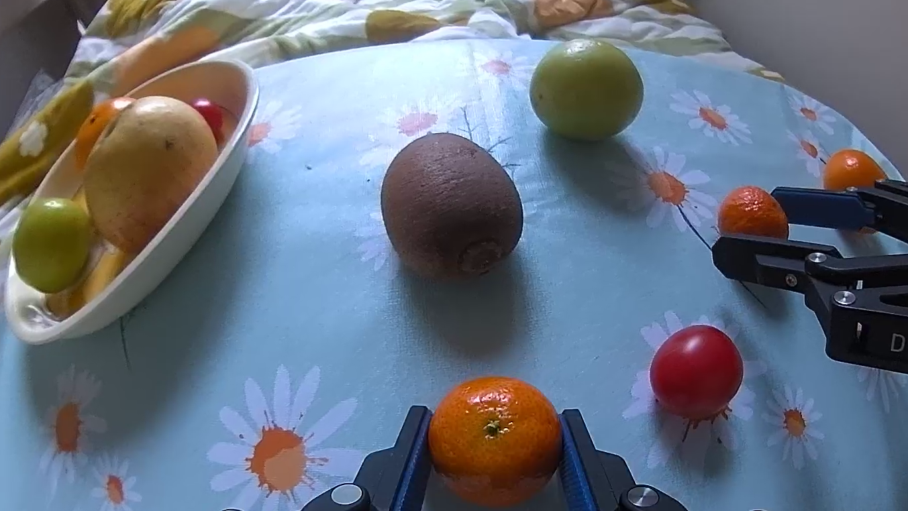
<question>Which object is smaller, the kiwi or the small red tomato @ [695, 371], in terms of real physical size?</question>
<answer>The small red tomato.</answer>
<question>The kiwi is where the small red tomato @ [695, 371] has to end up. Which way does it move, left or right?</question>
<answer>Left.</answer>
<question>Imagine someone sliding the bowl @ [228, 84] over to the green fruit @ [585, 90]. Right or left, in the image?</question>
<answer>Right.</answer>
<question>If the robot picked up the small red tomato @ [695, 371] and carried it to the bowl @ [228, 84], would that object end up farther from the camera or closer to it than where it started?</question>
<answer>Farther.</answer>
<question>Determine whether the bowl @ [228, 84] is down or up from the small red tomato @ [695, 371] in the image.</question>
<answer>Up.</answer>
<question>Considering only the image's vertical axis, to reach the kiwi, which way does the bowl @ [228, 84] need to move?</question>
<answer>Down.</answer>
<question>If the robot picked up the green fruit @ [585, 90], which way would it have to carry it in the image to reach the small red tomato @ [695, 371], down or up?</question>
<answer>Down.</answer>
